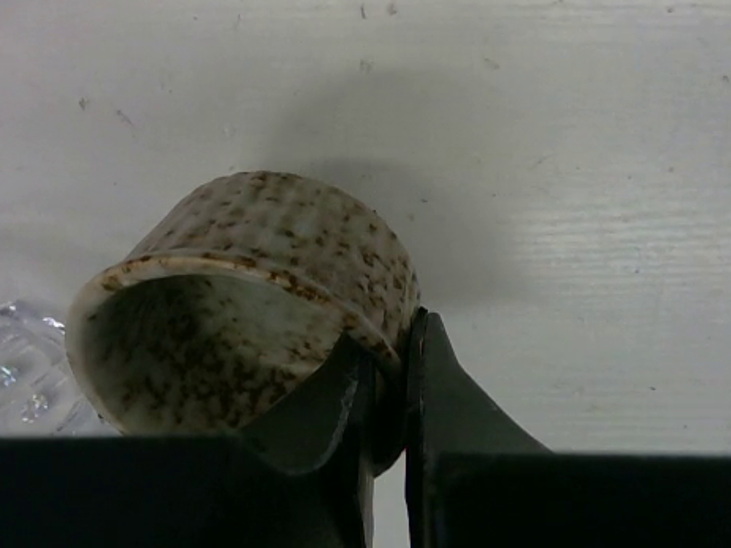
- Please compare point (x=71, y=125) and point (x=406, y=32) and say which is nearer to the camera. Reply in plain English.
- Point (x=406, y=32) is nearer.
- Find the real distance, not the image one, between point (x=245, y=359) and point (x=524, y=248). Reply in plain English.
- Close to 0.085 m.
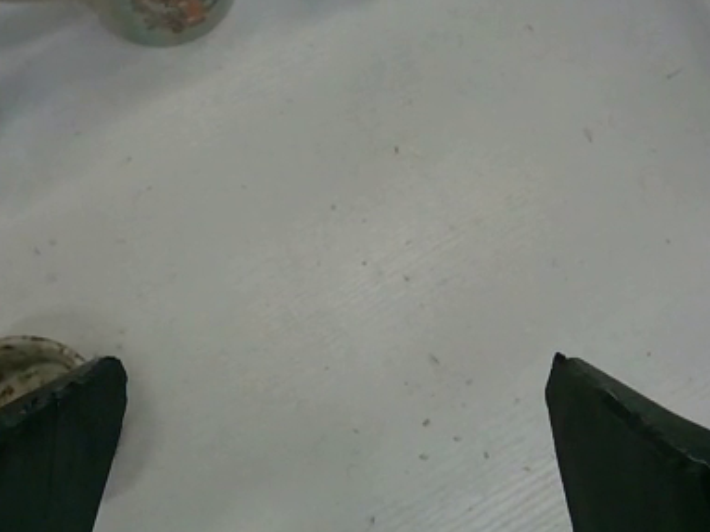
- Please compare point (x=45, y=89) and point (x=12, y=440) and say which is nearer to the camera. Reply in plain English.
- Point (x=12, y=440) is nearer.
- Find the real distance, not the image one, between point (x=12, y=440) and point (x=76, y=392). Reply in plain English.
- Close to 0.023 m.
